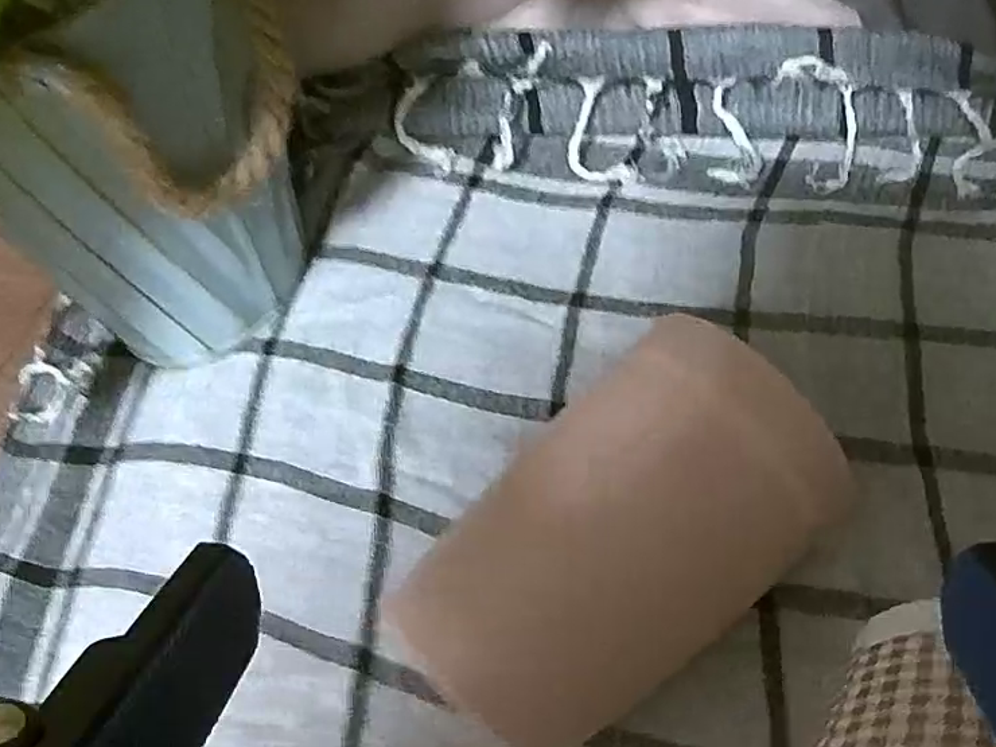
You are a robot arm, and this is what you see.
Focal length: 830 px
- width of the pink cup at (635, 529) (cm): 7
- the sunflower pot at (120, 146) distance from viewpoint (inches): 8
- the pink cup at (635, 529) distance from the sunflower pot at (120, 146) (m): 0.18
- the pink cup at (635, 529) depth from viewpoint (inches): 7
